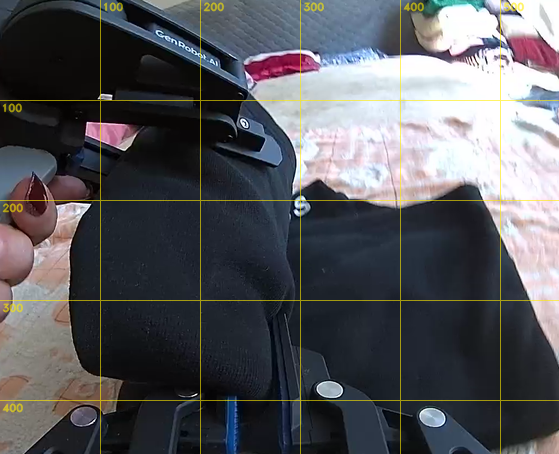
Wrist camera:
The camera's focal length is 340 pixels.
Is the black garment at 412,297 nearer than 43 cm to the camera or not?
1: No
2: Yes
2
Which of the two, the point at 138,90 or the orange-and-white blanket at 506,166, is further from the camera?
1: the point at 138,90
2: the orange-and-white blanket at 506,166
2
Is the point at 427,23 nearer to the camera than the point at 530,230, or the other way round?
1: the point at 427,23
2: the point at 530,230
2
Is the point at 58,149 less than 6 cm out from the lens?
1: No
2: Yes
1
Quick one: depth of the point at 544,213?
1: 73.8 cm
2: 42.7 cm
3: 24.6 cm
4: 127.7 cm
3
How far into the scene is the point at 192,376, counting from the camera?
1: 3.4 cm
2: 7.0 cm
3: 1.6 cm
2
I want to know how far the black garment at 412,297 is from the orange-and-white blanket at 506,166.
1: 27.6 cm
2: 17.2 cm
1
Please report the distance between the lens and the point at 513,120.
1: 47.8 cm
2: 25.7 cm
1
